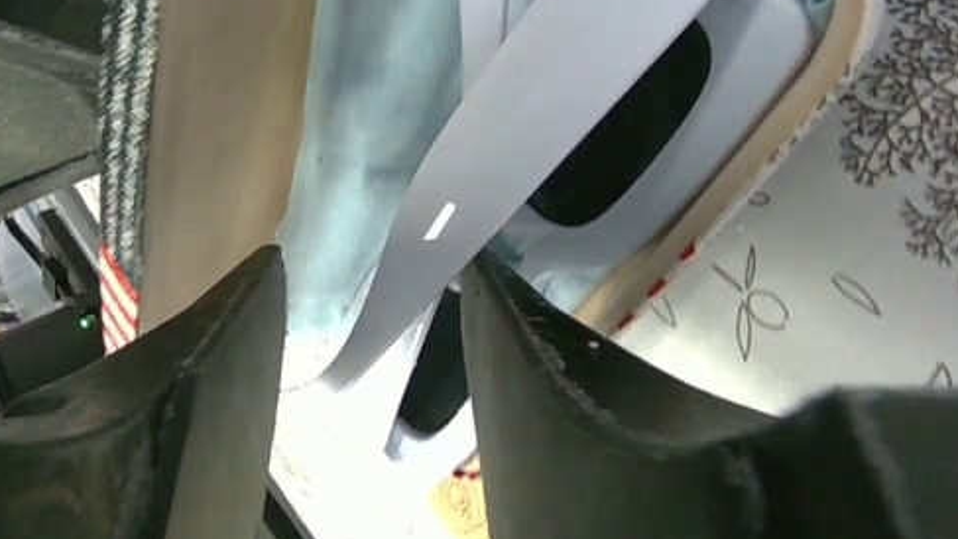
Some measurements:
Camera distance of the light blue cloth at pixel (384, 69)? 5.0 in
Does the extended centerline of the gripper come within 0.65 in of the light blue cloth? Yes or no? no
